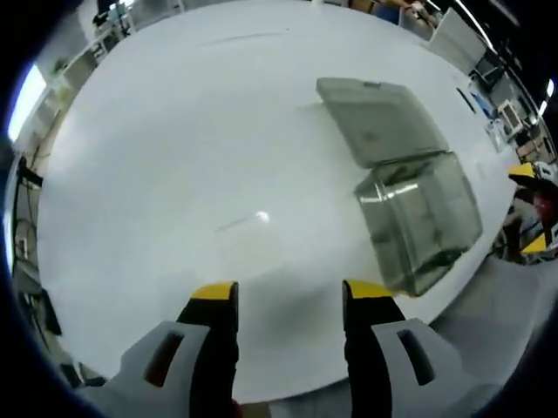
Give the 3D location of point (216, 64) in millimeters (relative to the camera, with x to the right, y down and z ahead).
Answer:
(-115, -224, 224)

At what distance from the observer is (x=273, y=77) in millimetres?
220

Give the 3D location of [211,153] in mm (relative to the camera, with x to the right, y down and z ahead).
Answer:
(-77, -50, 175)

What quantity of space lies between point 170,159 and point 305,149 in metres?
0.15

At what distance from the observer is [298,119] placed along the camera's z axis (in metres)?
0.20

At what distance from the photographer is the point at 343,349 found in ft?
0.42

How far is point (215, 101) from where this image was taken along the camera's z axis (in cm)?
19.7

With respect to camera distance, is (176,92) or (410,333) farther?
(176,92)

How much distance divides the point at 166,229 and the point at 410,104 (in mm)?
346

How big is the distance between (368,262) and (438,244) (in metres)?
0.12

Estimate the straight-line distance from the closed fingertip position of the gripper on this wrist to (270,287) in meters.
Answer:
0.03

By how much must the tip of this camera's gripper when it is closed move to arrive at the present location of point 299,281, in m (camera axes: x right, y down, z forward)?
(0.013, 0.017, 0.023)

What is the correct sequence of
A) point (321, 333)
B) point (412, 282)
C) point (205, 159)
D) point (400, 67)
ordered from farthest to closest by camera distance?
point (400, 67)
point (205, 159)
point (321, 333)
point (412, 282)

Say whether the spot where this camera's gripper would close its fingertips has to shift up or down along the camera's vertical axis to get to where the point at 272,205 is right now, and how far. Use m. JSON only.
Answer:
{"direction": "up", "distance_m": 0.047}

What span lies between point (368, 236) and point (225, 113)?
20.6 centimetres

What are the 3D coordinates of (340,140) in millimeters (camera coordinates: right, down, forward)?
(60, -70, 196)

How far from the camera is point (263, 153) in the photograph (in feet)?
0.59

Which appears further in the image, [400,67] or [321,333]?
[400,67]

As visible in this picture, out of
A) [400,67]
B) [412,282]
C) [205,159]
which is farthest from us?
[400,67]

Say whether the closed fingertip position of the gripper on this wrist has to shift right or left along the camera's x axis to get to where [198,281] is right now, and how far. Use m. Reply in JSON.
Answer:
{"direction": "left", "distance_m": 0.075}

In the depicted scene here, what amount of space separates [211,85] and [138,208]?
18.6 centimetres

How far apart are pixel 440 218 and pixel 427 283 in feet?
0.38

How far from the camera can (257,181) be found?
170 millimetres

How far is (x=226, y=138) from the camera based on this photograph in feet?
0.59

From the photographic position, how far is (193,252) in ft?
0.47

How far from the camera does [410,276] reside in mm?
113

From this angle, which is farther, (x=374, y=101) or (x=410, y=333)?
(x=374, y=101)
